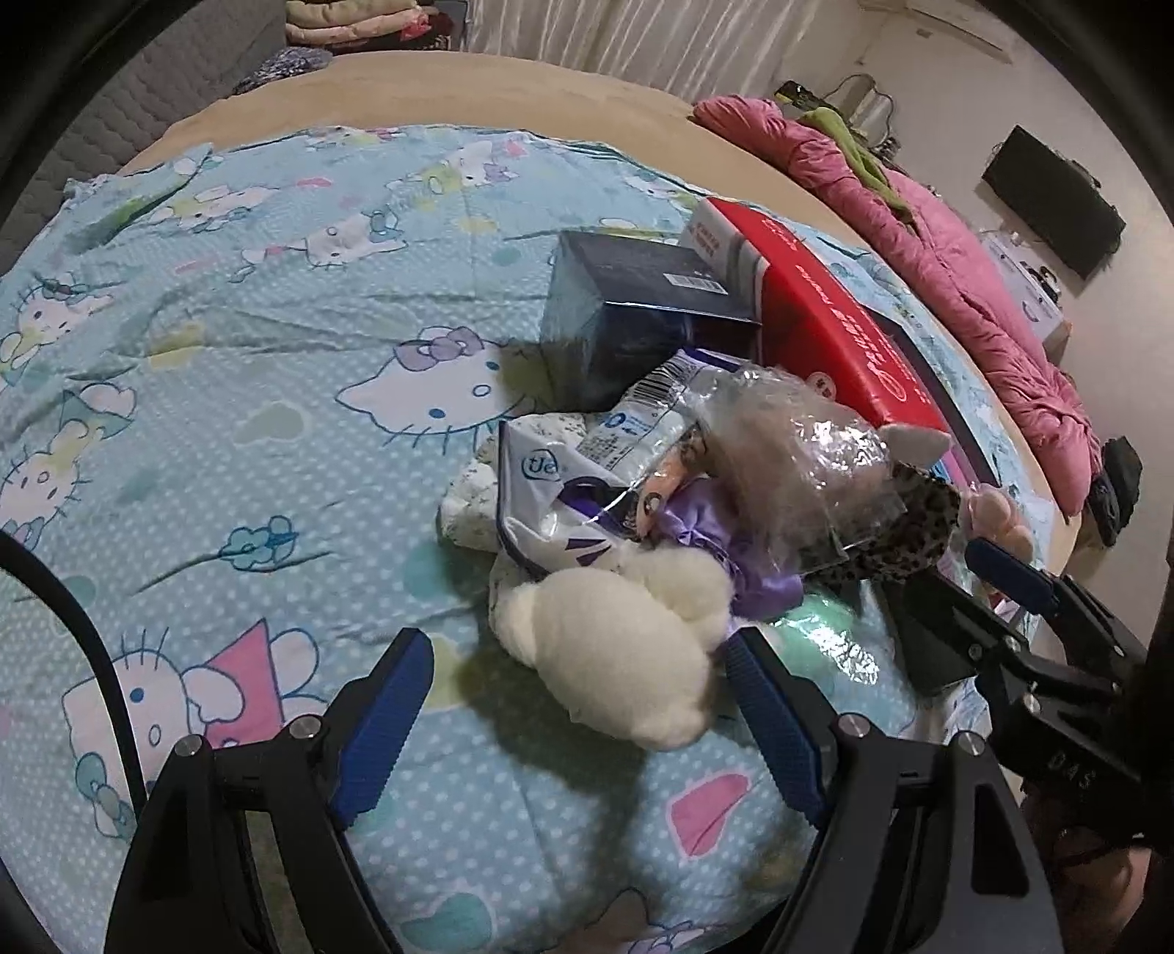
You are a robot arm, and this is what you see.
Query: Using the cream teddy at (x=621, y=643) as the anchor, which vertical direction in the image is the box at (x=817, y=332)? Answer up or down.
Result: Up
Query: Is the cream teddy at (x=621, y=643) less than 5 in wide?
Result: Yes
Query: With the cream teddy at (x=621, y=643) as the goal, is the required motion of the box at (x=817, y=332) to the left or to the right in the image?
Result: Left
